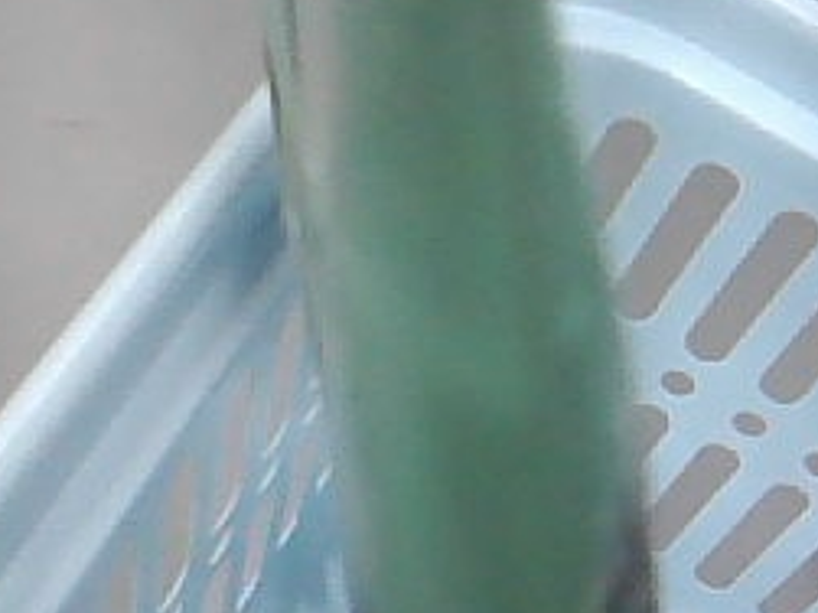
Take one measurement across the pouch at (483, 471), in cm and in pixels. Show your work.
Real size ~ 1.4 cm
Edge pixels: (342, 490), (633, 451)
Size in the image = sqrt((633 - 342)**2 + (490 - 451)**2) = 294 px
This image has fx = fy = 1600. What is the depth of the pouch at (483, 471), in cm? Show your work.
Distance from the camera = focal length * real size / size in the image = 1600 * 1.4 / 294 = 7.6 cm
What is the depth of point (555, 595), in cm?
7.6
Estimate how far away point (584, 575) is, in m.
0.077
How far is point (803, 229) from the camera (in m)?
0.289
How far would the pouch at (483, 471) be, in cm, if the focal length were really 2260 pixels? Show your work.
Distance from the camera = focal length * real size / size in the image = 2260 * 1.4 / 294 = 10.8 cm
